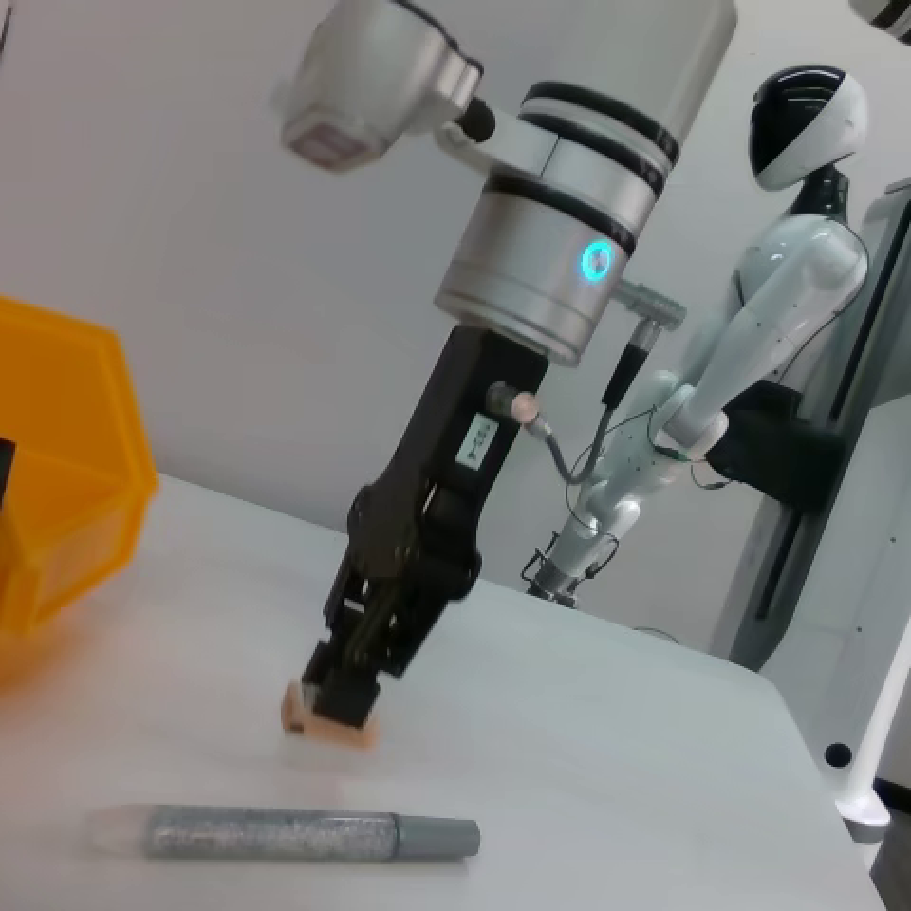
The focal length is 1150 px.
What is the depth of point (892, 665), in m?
1.900
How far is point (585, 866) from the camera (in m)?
0.415
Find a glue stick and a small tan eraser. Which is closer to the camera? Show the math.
Glue stick: at (295, 832), depth: about 36.0 cm
Small tan eraser: at (331, 729), depth: about 43.4 cm
Depths: 36.0 < 43.4
Answer: glue stick
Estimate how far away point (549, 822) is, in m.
0.439
